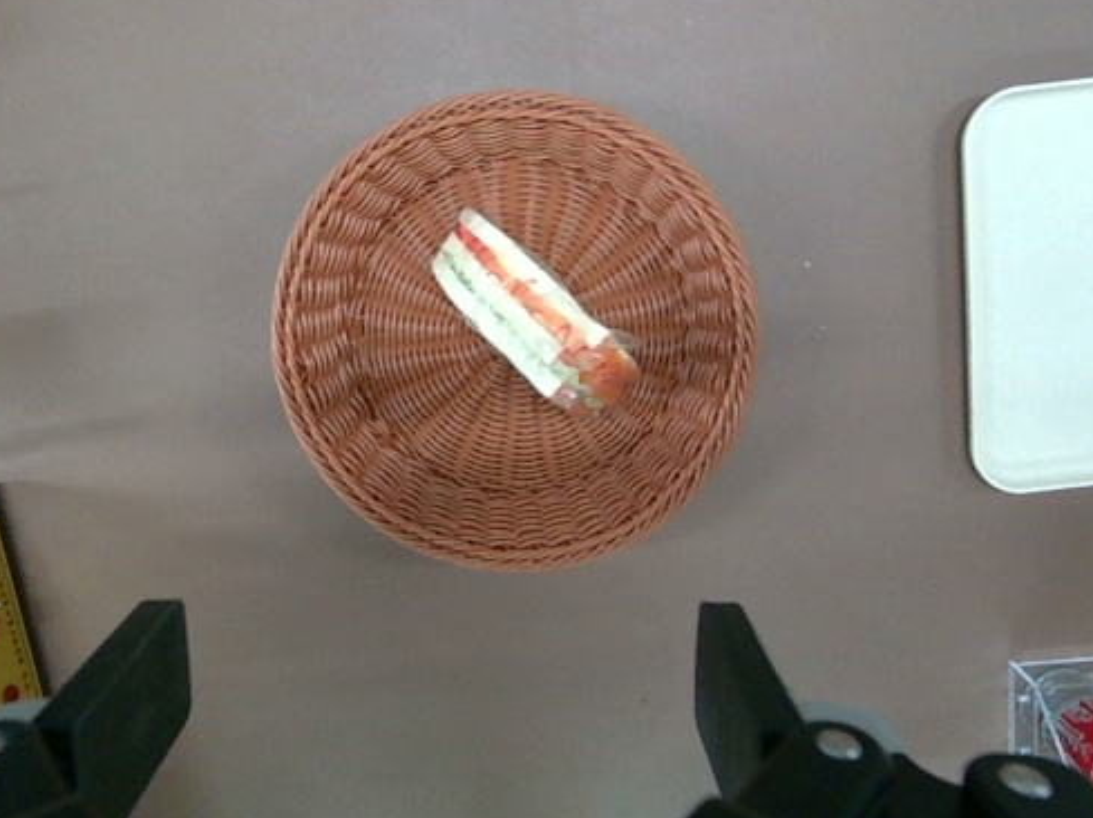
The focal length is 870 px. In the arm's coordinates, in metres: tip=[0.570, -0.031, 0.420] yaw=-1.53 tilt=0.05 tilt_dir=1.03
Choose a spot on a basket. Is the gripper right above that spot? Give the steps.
Basket: pixel (396, 394)
Going straight down, the gripper lands at: (511, 353)
Gap right in the picture ≈ -0.080 m
Gap up in the picture ≈ -0.042 m
Picture right, in the arm's axes = (cos(yaw), sin(yaw)) = (cos(-1.53), sin(-1.53)) = (0.041, -0.999)
Picture up, in the arm's axes = (-sin(yaw), cos(yaw)) = (0.999, 0.041)
Move = gap right × picture right + gap up × picture up = -0.080 × (0.041, -0.999) + (-0.042) × (0.999, 0.041) = (-0.045, 0.078) m
New position = tip + move = (0.570, -0.031) + (-0.045, 0.078) = (0.525, 0.047) m
Length of the move = √((-0.045)² + 0.078²) = 0.090 m
Lined up (within 0.02 m)? 0.090 ≥ 0.02, so no
